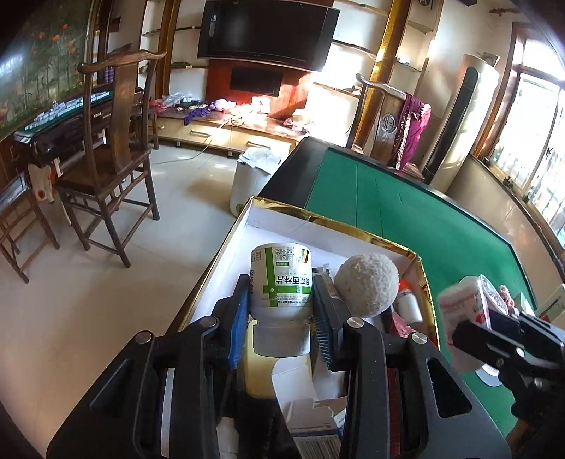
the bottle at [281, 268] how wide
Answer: 2.9cm.
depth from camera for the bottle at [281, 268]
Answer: 10.1cm.
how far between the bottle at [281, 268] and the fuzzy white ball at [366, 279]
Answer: 10.5cm.
